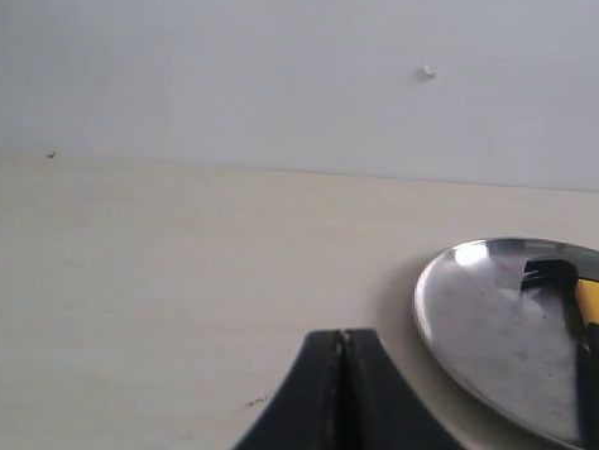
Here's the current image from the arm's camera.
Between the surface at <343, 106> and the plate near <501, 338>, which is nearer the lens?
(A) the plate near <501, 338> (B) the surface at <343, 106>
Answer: (A)
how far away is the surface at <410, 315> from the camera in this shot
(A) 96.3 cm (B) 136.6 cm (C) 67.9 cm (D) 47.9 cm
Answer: (D)
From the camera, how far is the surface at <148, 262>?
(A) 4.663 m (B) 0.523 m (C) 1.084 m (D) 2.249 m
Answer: (B)
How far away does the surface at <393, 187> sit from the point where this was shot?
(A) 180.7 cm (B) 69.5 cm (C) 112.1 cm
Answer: (B)
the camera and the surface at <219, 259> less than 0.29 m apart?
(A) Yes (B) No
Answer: (B)
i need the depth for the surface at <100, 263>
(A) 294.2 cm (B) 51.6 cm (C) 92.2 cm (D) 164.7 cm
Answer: (B)
